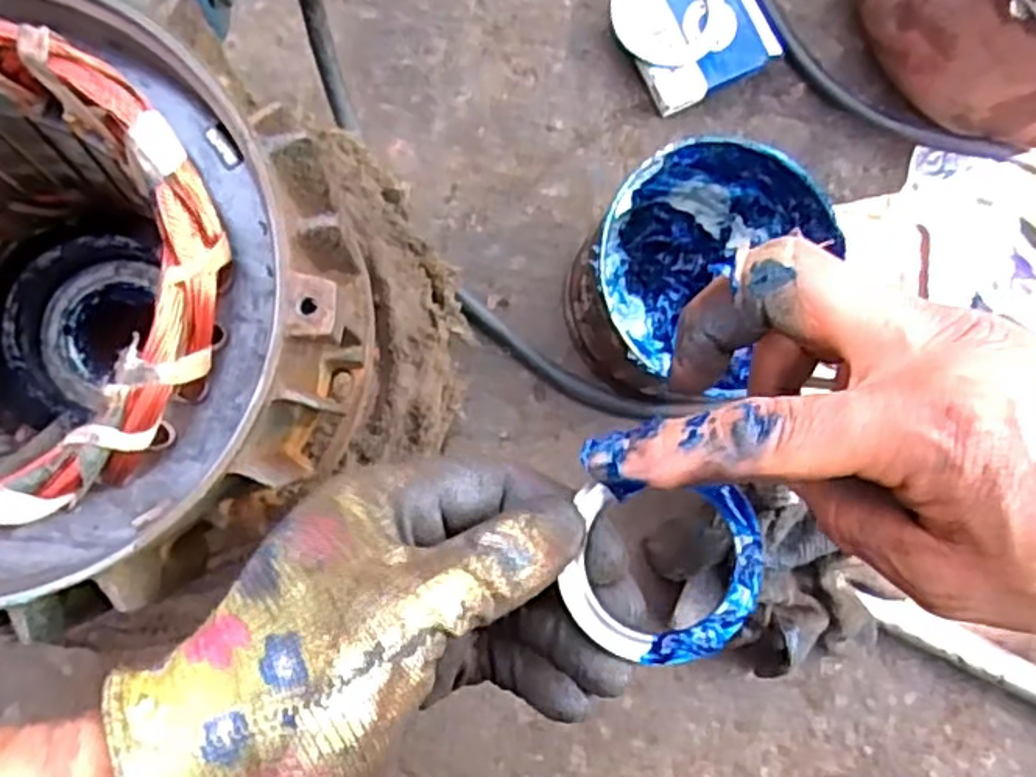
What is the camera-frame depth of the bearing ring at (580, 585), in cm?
26.6
